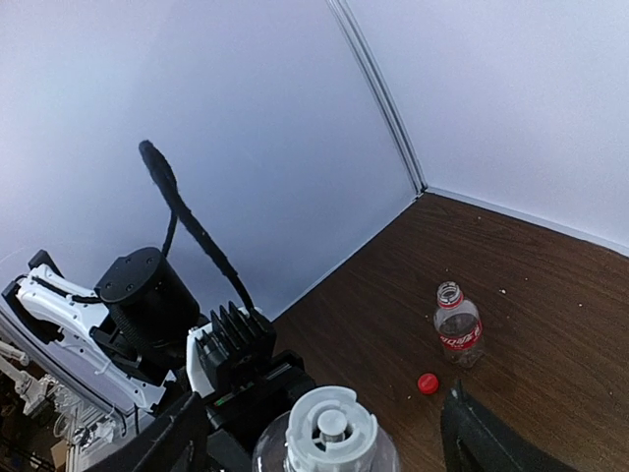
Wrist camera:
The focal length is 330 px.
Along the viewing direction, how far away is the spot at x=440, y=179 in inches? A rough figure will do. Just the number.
31
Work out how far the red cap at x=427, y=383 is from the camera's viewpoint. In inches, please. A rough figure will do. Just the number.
17
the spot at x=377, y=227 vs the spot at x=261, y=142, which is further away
spot at x=377, y=227
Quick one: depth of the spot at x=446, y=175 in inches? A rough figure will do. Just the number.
30
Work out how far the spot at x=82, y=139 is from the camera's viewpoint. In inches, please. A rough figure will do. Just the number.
19
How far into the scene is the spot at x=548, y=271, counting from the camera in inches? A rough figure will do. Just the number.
19
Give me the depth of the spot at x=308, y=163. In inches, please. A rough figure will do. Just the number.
29
